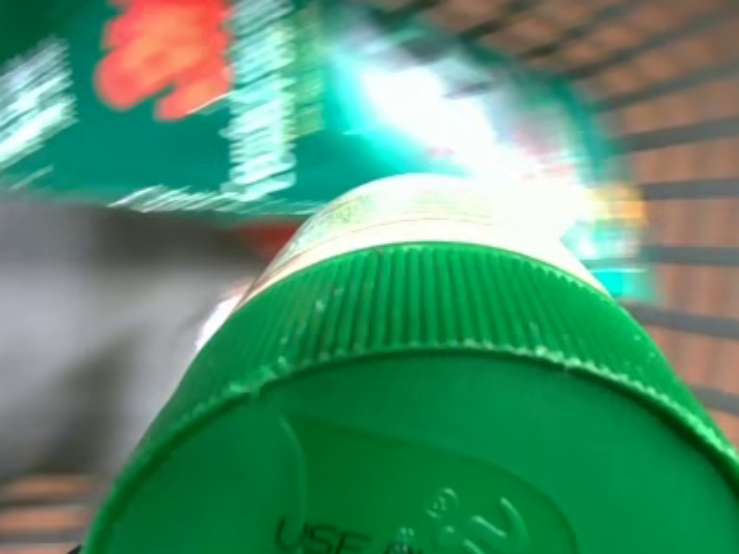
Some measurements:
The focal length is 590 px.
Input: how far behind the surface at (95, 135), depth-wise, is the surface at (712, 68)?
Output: Just about 7.5 cm.
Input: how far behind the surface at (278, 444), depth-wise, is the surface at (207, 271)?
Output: Just about 23.1 cm.
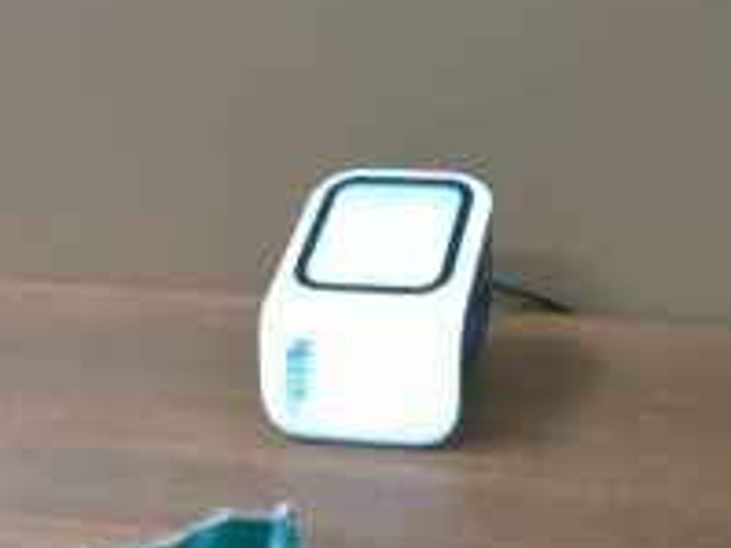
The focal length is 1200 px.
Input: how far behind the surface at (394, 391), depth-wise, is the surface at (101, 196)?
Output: Just about 19.9 cm.
